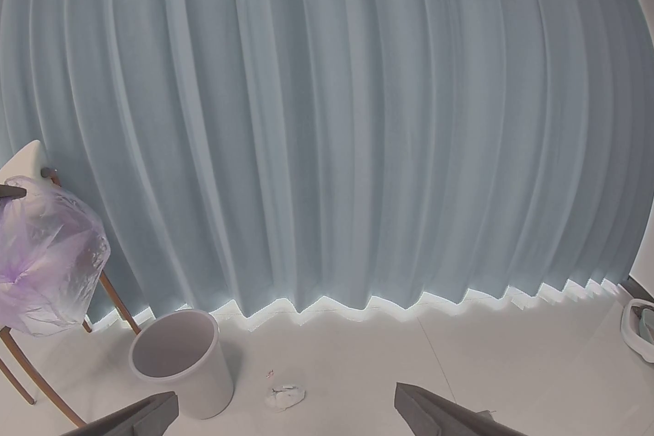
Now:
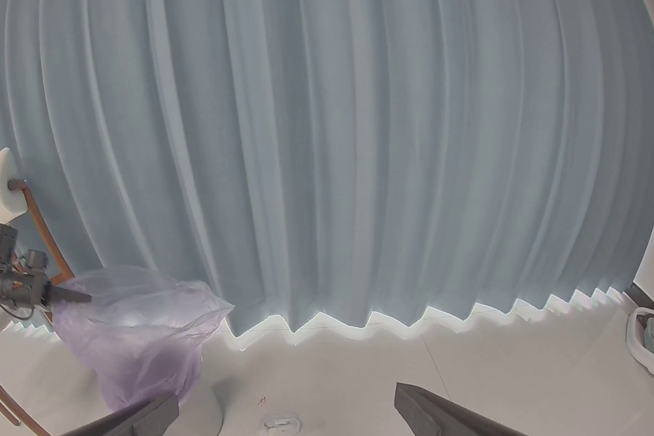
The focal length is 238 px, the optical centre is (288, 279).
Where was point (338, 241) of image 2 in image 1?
[339, 230]
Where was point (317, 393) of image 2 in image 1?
[320, 367]
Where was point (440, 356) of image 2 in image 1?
[434, 336]
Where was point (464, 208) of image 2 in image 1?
[453, 199]
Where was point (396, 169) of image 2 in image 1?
[390, 164]
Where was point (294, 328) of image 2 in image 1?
[299, 310]
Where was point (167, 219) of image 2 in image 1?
[186, 209]
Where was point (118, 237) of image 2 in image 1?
[139, 226]
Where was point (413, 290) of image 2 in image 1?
[408, 274]
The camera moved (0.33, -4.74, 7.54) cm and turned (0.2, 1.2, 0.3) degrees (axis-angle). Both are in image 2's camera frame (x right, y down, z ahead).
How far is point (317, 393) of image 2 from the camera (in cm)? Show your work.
Match in image 1: (320, 367)
Lens distortion: too large to triangulate
Depth: about 62.0 cm
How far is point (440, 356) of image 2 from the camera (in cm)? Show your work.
Match in image 1: (434, 336)
Lens distortion: too large to triangulate
Depth: about 64.9 cm
